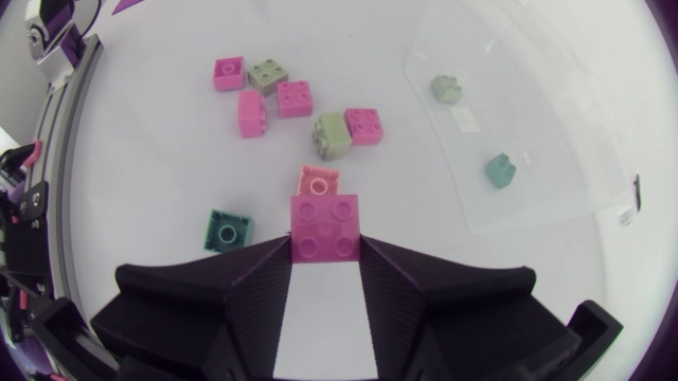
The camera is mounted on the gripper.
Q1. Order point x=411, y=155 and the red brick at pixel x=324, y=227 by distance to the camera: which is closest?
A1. Looks like the red brick at pixel x=324, y=227.

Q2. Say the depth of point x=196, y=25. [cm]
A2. Depth: 26.6 centimetres.

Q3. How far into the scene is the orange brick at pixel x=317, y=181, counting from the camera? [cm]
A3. About 18.9 centimetres.

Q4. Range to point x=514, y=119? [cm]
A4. Somewhere near 31.3 centimetres.

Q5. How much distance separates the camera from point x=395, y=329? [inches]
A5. About 2.2 inches from the camera.

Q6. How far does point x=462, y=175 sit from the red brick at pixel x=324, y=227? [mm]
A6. Looks like 210 millimetres.

